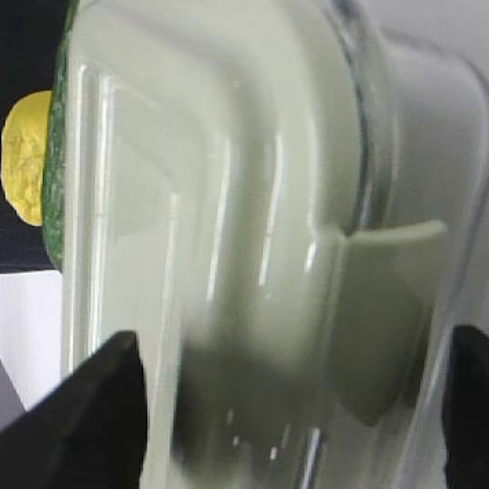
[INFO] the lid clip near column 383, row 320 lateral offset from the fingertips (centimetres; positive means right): +1.3
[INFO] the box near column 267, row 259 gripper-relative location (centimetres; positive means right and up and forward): -0.3, +3.1, -1.5
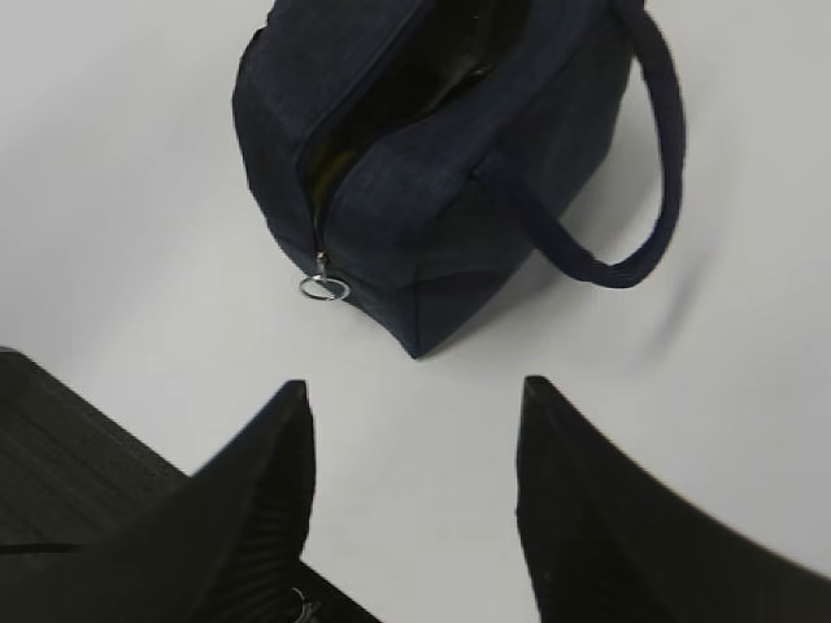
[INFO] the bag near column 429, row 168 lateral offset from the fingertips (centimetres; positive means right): +1.0
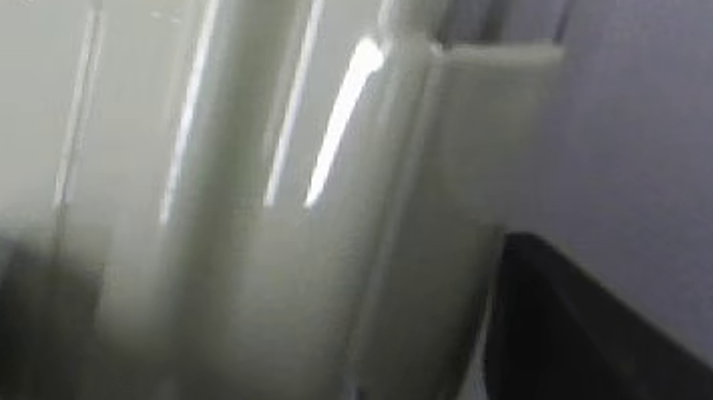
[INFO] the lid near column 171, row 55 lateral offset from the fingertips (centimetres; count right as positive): -0.5
